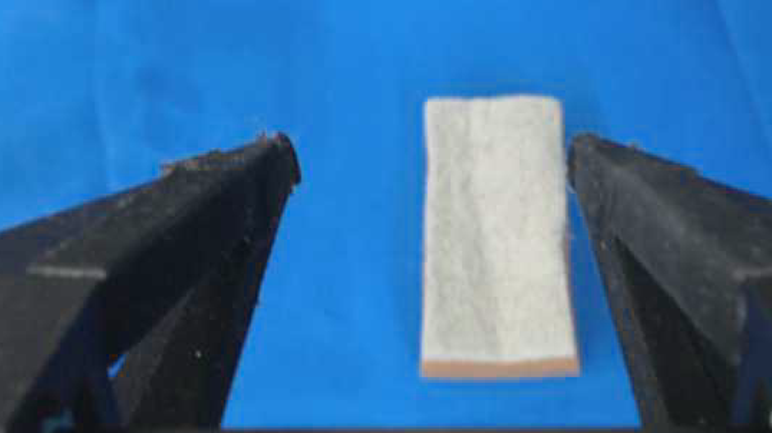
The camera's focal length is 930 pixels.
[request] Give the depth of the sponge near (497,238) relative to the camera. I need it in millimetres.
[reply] about 348 mm
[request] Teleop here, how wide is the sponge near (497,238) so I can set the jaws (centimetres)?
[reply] about 5.3 cm
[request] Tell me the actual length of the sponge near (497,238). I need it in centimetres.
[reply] about 10.8 cm
